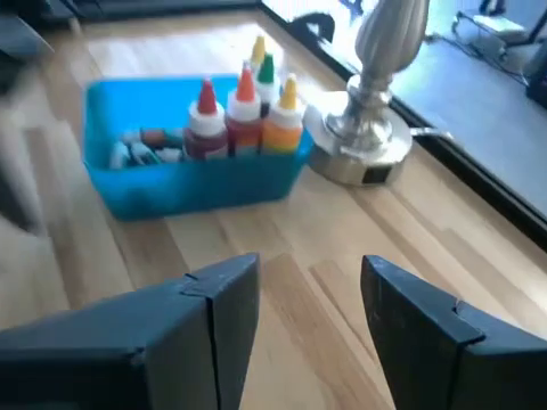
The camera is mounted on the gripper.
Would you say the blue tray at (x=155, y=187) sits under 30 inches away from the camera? Yes
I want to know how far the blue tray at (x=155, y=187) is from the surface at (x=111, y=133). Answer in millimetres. ~119 millimetres
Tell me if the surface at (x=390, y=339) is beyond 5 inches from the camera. No
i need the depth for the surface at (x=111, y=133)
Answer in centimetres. I'd estimate 37.3 centimetres.
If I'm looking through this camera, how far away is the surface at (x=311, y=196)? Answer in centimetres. It's roughly 37.6 centimetres from the lens.
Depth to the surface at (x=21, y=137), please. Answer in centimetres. 37.5 centimetres, roughly.
